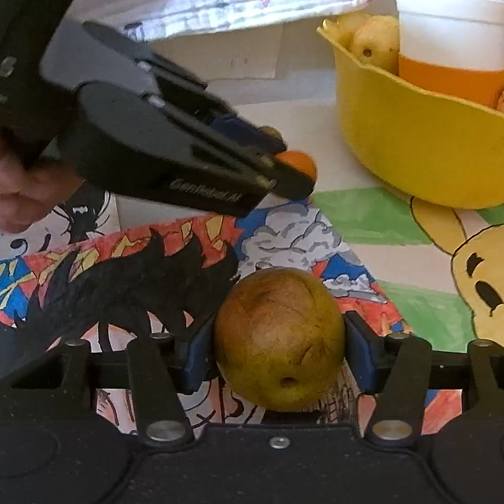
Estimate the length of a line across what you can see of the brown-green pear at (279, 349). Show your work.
Actual size ≈ 5.0 cm
Edge pixels: (279, 267), (279, 411)
Apparent size = 411 − 267 = 144 px
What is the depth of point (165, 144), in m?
0.125
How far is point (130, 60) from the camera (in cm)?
16.1
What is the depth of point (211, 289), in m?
0.204
